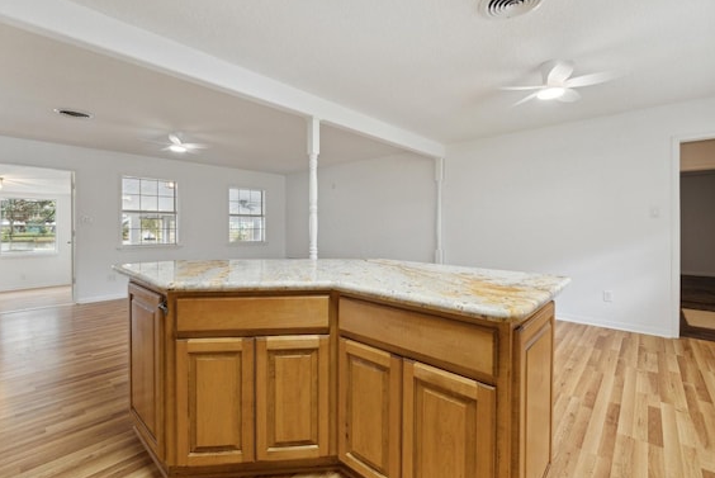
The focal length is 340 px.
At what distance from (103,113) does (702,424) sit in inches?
223

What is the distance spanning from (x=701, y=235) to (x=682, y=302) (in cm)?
375

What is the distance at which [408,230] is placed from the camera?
609 cm

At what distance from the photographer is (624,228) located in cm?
413

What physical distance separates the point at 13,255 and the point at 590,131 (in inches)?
399

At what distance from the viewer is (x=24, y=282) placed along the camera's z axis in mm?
6743

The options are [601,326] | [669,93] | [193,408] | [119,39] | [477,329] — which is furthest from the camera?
[601,326]

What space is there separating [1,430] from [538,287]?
2.98 metres

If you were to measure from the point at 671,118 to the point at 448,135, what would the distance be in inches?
92.6

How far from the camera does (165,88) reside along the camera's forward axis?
3061 millimetres

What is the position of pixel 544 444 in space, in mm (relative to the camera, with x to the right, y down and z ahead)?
(772, 852, 1513)

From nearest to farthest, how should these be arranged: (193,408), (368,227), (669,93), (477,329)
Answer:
(477,329) < (193,408) < (669,93) < (368,227)

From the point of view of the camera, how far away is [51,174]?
566cm

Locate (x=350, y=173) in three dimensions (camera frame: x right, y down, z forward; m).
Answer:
(-0.16, -1.35, 6.97)

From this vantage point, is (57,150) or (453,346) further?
(57,150)

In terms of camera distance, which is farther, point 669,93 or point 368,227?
point 368,227

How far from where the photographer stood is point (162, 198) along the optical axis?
636cm

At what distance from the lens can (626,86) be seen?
3.31 metres

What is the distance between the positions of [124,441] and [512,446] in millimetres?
1977

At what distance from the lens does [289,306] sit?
1531 millimetres

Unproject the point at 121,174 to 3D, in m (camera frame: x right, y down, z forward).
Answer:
(-4.05, -1.11, 5.65)

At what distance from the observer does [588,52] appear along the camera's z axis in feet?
8.67

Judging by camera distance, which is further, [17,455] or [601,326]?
[601,326]
